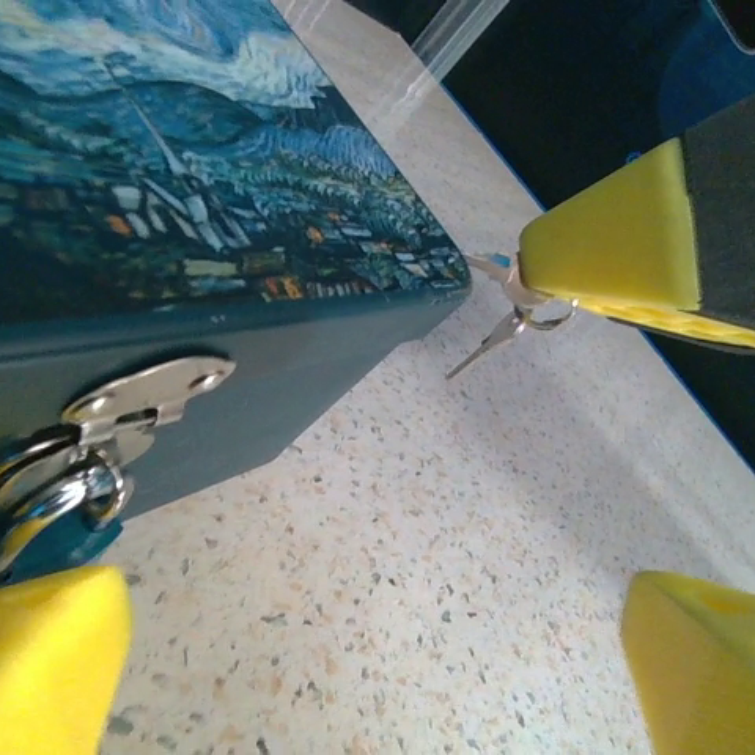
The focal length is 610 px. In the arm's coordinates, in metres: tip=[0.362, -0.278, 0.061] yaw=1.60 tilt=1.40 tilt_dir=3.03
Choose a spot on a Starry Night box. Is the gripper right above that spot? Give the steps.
Starry Night box: at (110, 187)
Going straight down, the gripper lands at: (209, 704)
Offset right in the picture: about -0.061 m
Offset up in the picture: about 0.018 m
Picture right, in the arm's axes = (cos(yaw), sin(yaw)) = (cos(1.60), sin(1.60)) = (-0.029, 1.000)
Picture up, in the arm's axes = (-sin(yaw), cos(yaw)) = (-1.000, -0.029)
Move = offset right * picture right + offset up * picture up = -0.061 * (-0.029, 1.000) + 0.018 * (-1.000, -0.029) = (-0.016, -0.062) m
Goal = tip + move = (0.362, -0.278) + (-0.016, -0.062) = (0.346, -0.340) m
Distance to move = sqrt((-0.016)^2 + (-0.062)^2) = 0.064 m
Lined up (within 0.02 m)? 0.064 >= 0.02, so no
